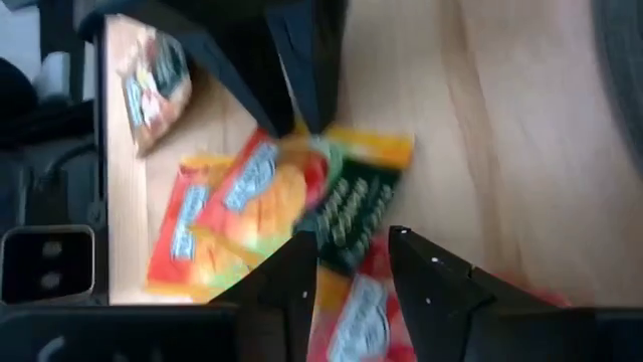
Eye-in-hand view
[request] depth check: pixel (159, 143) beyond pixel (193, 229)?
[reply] yes
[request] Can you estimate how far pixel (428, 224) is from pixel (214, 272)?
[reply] 8.9cm
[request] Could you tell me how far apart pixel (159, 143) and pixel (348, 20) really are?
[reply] 12.8cm
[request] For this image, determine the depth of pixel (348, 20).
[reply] 13.4cm
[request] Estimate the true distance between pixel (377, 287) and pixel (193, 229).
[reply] 8.6cm
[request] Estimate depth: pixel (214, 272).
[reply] 13.8cm
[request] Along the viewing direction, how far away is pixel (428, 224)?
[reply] 11.1cm
